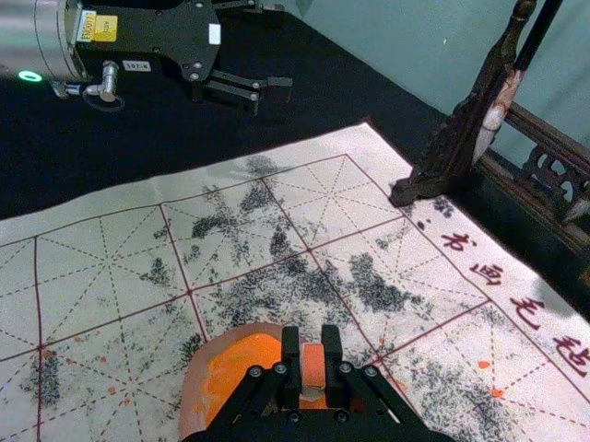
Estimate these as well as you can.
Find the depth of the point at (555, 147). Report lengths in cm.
The depth is 23.3 centimeters.

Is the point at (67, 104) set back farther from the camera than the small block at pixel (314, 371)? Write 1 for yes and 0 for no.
1

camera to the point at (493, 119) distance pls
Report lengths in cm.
It's about 25.7 centimeters away.

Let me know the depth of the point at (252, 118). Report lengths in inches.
Somewhere near 16.8 inches.

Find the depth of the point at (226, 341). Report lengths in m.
Its depth is about 0.227 meters.

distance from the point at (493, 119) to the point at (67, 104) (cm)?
Roughly 44.4 centimeters in a straight line.

